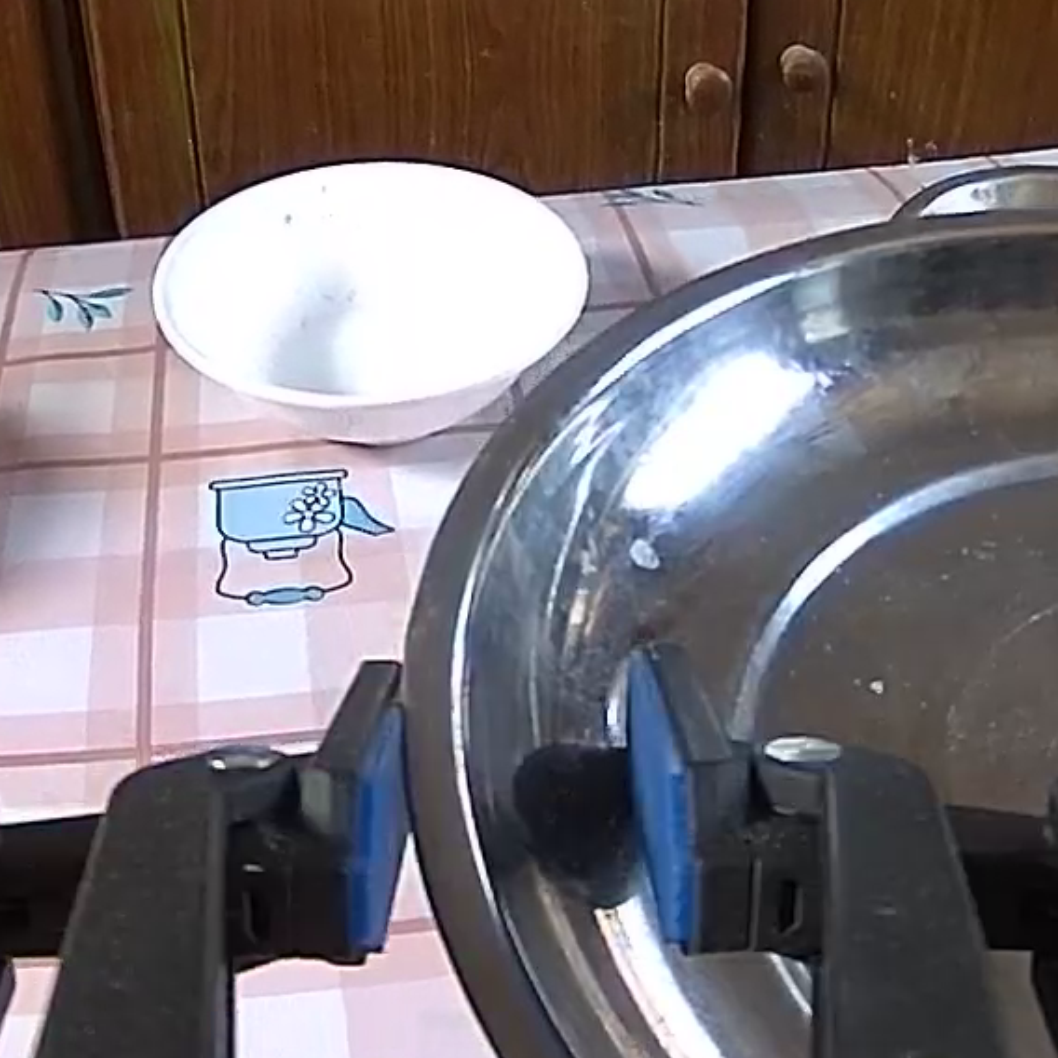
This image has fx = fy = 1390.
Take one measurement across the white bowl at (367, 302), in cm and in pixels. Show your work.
Actual span ≈ 15.1 cm
Opposite edges: (153, 302), (583, 302)
Span in pixels = 583 - 153 = 430 px
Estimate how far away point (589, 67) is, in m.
0.779
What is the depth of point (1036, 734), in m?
0.177
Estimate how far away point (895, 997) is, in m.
0.070
